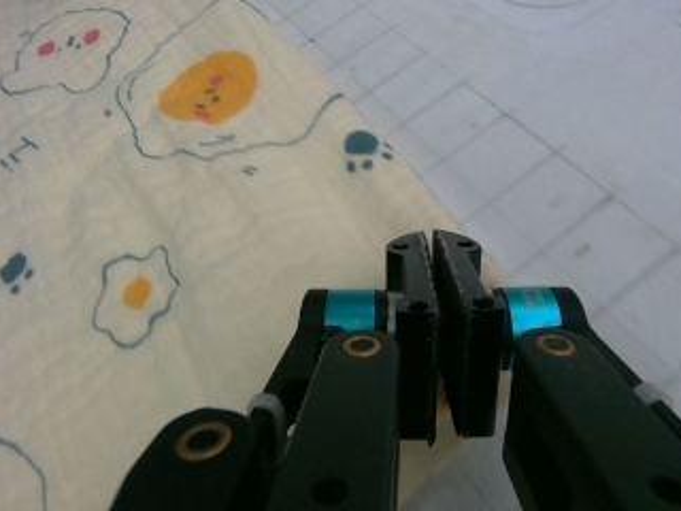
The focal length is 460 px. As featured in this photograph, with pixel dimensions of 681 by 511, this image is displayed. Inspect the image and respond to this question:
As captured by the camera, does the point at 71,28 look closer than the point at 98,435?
No

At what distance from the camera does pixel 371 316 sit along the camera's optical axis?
0.272 ft

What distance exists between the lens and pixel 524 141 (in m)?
0.127

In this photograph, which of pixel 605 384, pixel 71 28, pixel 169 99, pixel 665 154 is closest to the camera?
pixel 605 384

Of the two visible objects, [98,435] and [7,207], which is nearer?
[98,435]

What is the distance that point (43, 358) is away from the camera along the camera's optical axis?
139 mm

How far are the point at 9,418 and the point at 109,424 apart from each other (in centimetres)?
3.3

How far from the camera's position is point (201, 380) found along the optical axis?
0.119 m

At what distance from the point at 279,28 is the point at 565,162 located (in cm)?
12.2

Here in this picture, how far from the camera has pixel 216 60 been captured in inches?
6.52

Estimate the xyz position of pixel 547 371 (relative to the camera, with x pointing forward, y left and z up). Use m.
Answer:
(0.063, -0.029, -0.016)

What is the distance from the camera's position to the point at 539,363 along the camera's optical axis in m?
0.065

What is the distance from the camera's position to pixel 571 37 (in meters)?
0.140

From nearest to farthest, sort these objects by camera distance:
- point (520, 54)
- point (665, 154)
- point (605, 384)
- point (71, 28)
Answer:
point (605, 384)
point (665, 154)
point (520, 54)
point (71, 28)

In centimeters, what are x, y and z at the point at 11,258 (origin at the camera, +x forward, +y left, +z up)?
(16.0, 10.7, -0.1)

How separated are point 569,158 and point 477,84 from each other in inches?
1.54

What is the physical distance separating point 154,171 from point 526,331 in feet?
0.414

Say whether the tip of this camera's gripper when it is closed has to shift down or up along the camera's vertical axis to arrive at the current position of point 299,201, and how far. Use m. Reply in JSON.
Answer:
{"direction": "up", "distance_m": 0.021}

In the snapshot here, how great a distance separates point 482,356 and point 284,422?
34 millimetres

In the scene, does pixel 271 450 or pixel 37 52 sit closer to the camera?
pixel 271 450

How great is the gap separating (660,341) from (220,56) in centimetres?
16.0

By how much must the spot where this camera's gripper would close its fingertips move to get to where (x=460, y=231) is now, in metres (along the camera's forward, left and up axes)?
(0.009, -0.013, 0.013)

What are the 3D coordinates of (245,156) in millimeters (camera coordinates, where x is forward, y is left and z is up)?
(139, 27, 29)

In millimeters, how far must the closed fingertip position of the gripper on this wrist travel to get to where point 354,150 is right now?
43

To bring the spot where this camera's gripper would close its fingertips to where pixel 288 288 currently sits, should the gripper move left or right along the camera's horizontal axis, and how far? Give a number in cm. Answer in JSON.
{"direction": "left", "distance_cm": 3.2}

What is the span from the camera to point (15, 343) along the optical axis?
0.145 meters

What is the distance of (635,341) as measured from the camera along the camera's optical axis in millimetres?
97
